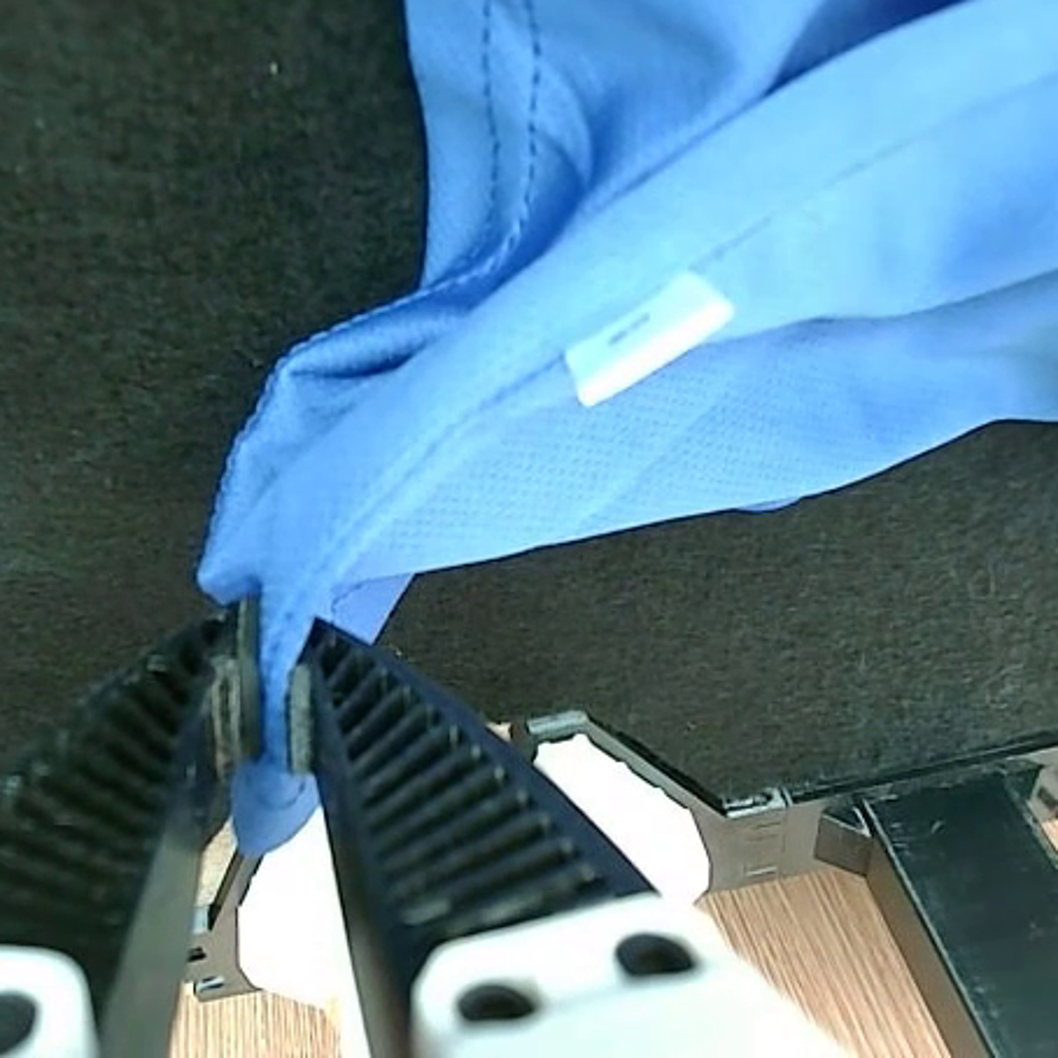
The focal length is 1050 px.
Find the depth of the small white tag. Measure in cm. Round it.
14cm.

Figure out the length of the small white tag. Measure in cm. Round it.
2cm.

